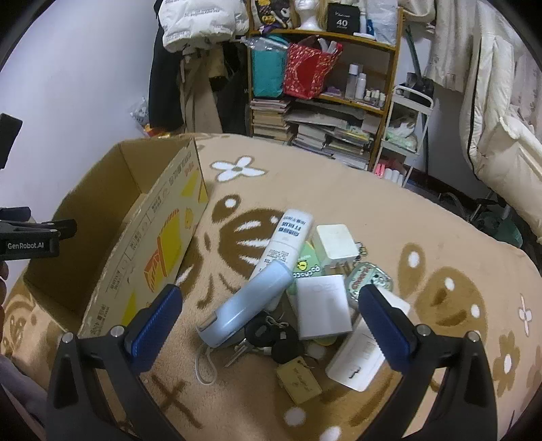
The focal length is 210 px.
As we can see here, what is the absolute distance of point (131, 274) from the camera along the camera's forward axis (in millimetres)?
142

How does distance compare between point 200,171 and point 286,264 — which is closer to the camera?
point 286,264

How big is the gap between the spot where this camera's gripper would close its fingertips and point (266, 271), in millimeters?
74

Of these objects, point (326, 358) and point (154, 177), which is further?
point (154, 177)

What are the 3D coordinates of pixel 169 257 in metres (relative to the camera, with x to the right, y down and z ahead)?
(-0.110, 0.035, 0.207)

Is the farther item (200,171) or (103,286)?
(200,171)

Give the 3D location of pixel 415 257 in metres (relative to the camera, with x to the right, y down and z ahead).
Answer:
(0.216, 0.047, 0.255)

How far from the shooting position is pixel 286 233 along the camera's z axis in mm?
257

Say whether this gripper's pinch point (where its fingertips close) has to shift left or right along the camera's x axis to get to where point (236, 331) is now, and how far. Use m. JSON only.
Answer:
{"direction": "left", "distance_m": 0.036}

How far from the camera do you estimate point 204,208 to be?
30.2 cm

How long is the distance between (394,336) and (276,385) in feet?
0.505

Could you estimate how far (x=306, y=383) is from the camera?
0.519 feet

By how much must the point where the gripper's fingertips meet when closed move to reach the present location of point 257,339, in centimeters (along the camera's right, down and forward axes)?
(-1.4, 7.6, 5.6)

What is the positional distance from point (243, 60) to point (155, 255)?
1208mm

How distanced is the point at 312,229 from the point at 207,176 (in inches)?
8.45

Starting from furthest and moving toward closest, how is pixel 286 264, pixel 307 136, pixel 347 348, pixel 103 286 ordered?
pixel 307 136
pixel 286 264
pixel 347 348
pixel 103 286

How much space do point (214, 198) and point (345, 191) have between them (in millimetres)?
225

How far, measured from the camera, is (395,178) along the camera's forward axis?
944mm

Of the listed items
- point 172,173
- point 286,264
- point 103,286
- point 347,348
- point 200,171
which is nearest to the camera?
point 103,286

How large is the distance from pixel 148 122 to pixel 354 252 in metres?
1.188

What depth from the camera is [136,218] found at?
14.5 centimetres

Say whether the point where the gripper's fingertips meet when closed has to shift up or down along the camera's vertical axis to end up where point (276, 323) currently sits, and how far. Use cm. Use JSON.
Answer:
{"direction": "down", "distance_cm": 6.2}

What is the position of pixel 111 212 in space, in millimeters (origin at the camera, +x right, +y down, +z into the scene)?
(-245, -20, 255)

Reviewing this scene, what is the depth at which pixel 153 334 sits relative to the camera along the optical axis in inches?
2.72

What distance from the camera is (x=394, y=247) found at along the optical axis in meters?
0.270

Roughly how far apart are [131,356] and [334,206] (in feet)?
1.045

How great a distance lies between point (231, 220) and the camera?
29.5cm
